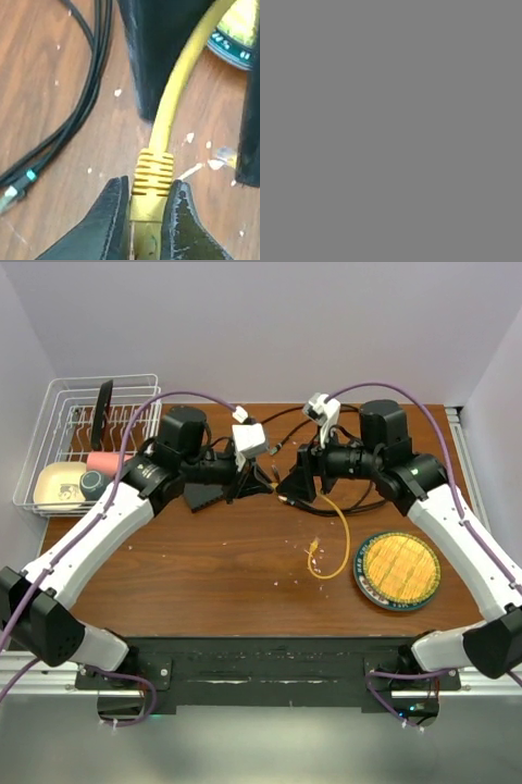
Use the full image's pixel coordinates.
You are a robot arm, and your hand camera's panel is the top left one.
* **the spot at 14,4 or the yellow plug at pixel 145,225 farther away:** spot at 14,4
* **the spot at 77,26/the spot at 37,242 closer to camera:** spot at 37,242
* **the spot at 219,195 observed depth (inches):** 16.7
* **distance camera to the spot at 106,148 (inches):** 17.7
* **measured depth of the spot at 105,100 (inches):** 18.4
